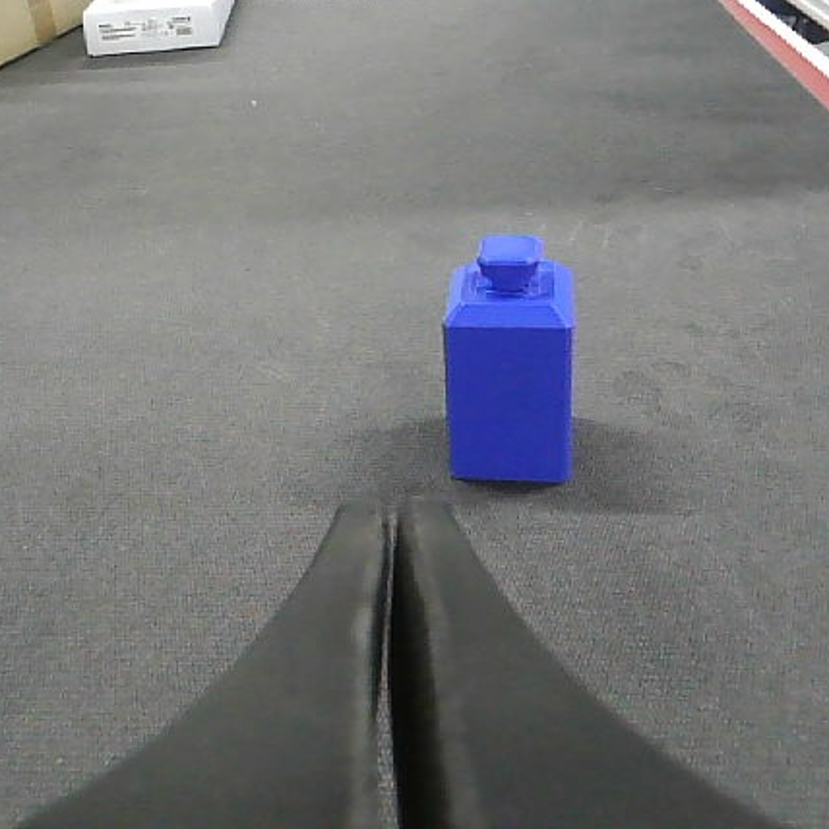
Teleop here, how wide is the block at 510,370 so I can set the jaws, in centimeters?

Approximately 4.5 centimeters

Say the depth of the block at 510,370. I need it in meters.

Approximately 0.340 meters

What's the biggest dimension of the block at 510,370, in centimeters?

Approximately 9.3 centimeters

